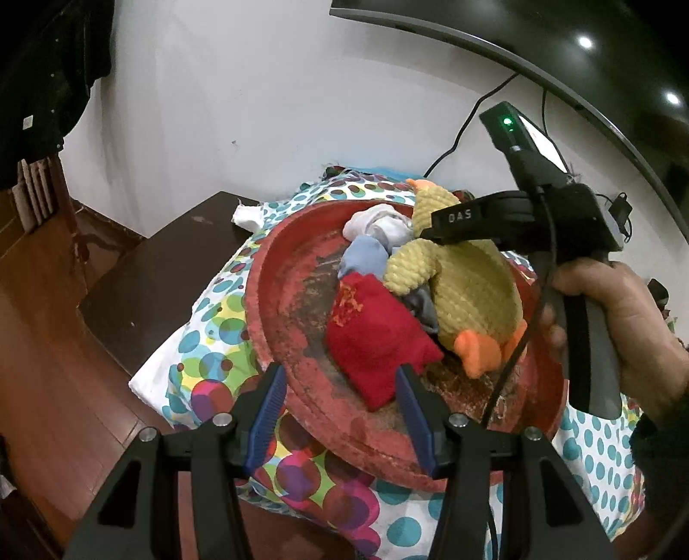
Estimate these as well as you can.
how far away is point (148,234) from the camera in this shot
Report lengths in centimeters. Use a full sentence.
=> Measured from the camera, point (148,234) is 95 centimeters away.
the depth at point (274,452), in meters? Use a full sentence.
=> The distance between the lens and point (274,452) is 0.14 meters.
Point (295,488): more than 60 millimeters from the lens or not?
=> Yes.
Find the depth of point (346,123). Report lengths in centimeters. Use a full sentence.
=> The estimated depth of point (346,123) from the camera is 44 centimeters.
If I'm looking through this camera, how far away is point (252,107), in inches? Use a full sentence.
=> Point (252,107) lies at roughly 18 inches from the camera.
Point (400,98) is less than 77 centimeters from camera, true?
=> Yes.
